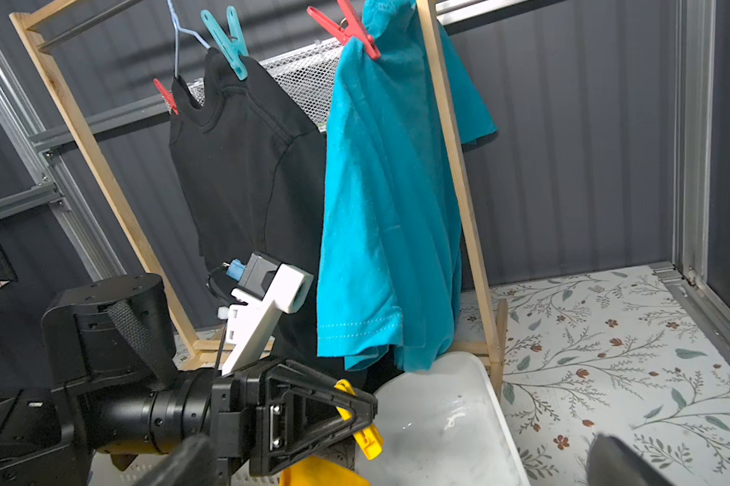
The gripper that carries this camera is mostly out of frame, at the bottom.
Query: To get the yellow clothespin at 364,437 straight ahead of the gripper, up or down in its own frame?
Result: down
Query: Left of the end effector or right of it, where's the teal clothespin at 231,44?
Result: left
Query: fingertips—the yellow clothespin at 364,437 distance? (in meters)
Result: 0.232
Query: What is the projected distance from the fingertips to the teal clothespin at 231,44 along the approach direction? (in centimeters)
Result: 32.0
